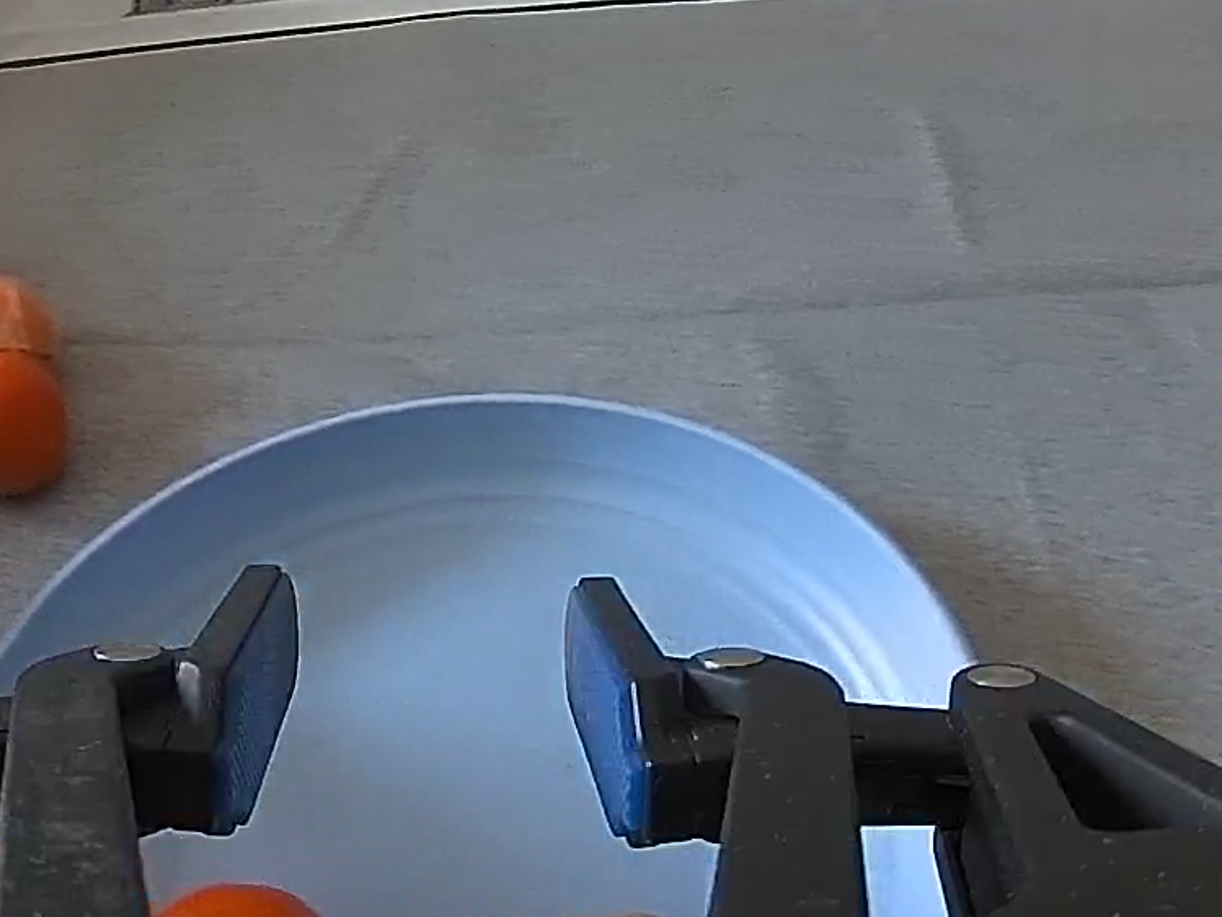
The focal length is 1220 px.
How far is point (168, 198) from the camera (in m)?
0.430
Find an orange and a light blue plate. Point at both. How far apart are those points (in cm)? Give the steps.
Orange: at (4, 431), depth ≈ 30.7 cm
Light blue plate: at (429, 792), depth ≈ 22.7 cm
Gap in the image plane ≈ 12.8 cm
Depth gap = 30.7 - 22.7 = 8.0 cm
Total distance = √(gap in the image plane² + depth gap²) = √(12.8² + 8.0²) = 15.1 cm
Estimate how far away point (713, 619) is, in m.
0.244
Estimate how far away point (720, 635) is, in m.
0.241
